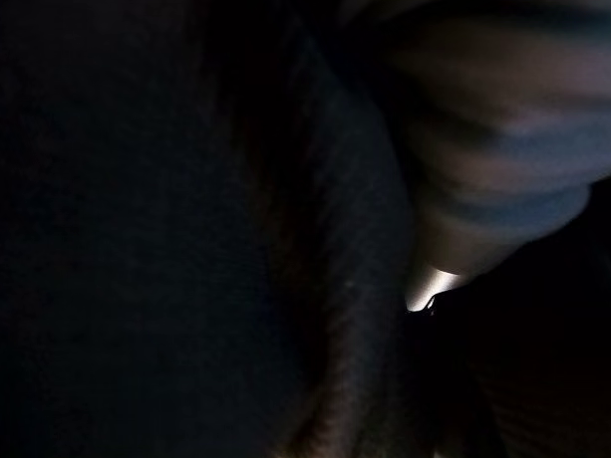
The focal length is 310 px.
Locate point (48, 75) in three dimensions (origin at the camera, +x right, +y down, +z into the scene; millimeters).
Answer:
(-51, -31, 65)

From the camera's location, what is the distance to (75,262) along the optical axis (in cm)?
4.6

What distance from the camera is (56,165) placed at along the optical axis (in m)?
0.07

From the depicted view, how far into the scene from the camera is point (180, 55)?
0.214 ft

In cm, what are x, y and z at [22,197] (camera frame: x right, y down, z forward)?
(-5.5, -0.6, 6.2)

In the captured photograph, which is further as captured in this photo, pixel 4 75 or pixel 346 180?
pixel 346 180

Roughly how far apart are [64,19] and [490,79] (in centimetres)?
7.6

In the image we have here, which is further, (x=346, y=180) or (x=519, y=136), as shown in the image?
(x=346, y=180)

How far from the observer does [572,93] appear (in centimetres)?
4.9

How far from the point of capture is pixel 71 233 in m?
0.05

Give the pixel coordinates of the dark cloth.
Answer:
(189, 239)

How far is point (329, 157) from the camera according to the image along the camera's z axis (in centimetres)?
7.7

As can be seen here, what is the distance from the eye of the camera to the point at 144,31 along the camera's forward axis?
0.215 feet

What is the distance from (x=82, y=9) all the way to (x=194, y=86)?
2.1 centimetres

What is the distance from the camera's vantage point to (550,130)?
54 millimetres

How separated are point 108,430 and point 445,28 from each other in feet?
0.28

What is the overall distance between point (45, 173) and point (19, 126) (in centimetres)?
1.1
